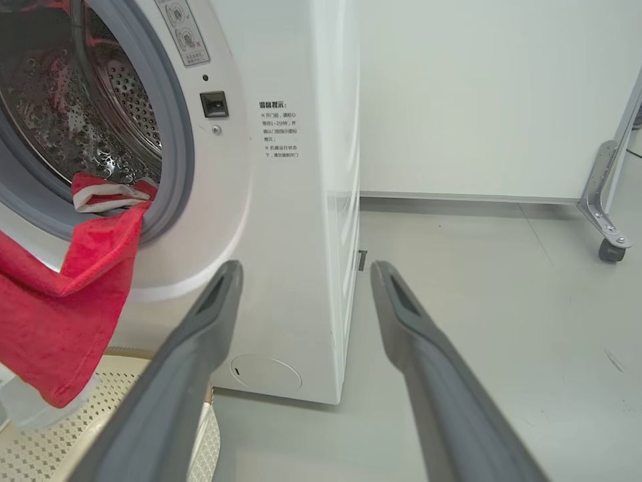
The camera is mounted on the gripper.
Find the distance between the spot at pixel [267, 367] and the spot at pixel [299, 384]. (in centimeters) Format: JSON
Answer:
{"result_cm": 5.6}
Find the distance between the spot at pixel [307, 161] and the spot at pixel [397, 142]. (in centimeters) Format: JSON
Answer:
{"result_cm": 64.5}
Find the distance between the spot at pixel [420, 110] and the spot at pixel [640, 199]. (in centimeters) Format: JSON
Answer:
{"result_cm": 75.1}
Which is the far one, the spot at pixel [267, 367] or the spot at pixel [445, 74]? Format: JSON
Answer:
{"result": "spot at pixel [445, 74]"}
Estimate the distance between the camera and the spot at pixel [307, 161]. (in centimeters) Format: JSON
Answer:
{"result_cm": 27.7}
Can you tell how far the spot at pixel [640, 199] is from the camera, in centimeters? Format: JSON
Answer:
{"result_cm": 101.1}
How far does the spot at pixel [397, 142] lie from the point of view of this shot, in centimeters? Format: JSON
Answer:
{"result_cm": 86.4}
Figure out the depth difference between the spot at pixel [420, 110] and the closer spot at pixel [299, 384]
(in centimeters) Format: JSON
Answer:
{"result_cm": 33.9}
